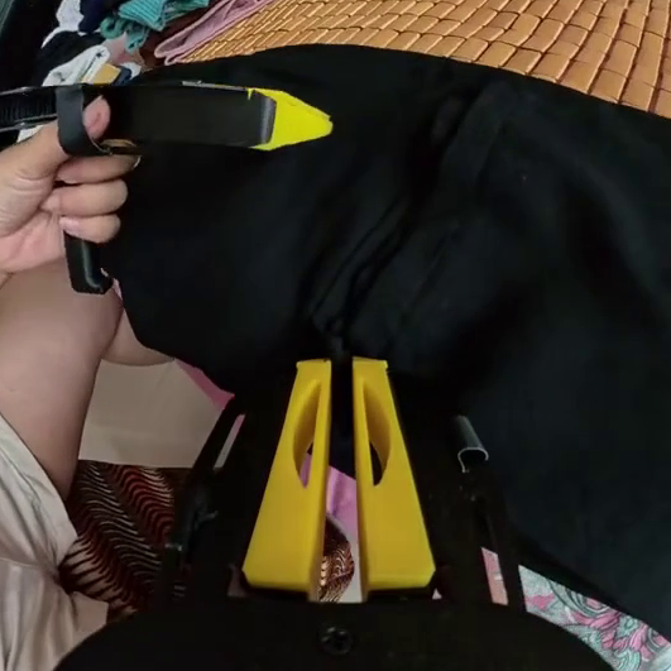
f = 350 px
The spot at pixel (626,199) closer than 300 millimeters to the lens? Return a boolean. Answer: true
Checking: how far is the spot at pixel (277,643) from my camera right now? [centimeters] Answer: It's roughly 4.0 centimeters from the lens.
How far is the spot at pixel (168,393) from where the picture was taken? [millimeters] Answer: About 975 millimeters from the camera.
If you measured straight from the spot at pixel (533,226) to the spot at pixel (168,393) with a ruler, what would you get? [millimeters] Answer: Straight line: 1039 millimeters.
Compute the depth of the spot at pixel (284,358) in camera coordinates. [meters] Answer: Roughly 0.186 meters.
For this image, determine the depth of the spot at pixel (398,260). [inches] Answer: Estimated at 6.3 inches.
